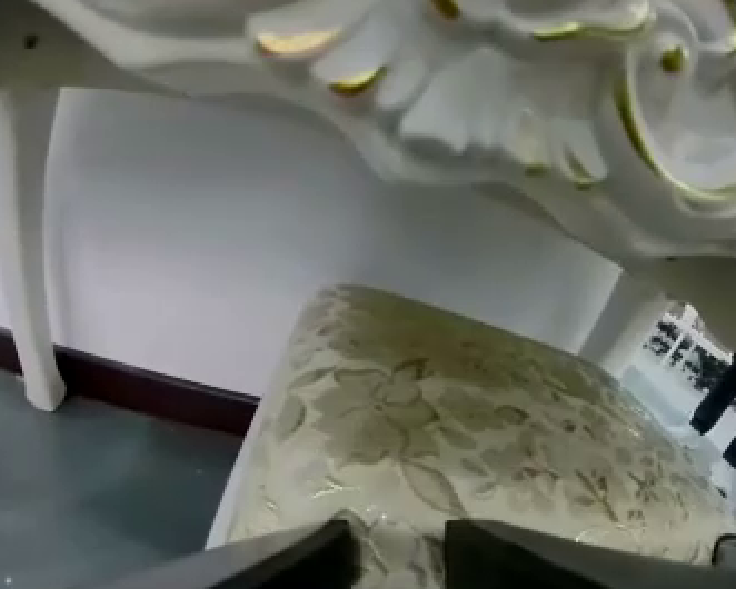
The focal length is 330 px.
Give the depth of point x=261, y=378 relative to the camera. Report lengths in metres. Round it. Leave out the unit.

0.56

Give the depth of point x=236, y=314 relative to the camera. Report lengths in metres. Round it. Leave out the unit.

0.52

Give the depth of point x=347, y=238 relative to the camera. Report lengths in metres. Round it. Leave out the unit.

0.48

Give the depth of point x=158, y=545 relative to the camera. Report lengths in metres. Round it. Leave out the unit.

0.33

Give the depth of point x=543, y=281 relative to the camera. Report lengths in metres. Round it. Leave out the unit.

0.51

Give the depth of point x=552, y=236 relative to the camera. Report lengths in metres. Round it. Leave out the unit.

0.49

